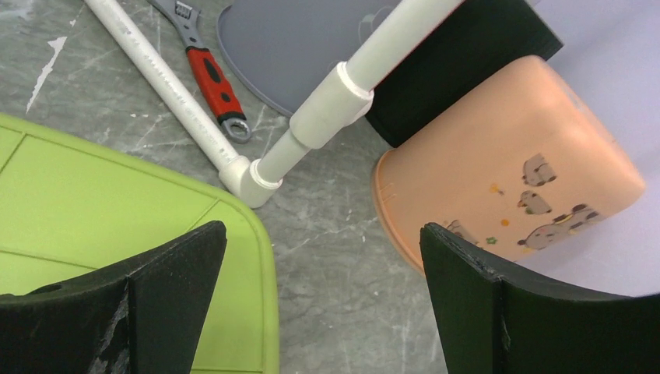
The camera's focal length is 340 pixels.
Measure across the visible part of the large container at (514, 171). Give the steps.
Actual span ≈ 19.7 cm
Edges: (445, 111), (545, 247)
Span in pixels = √((545 − 445)² + (247 − 111)²) = 169 px
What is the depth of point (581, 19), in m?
0.584
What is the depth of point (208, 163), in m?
0.339
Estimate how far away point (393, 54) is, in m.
0.208
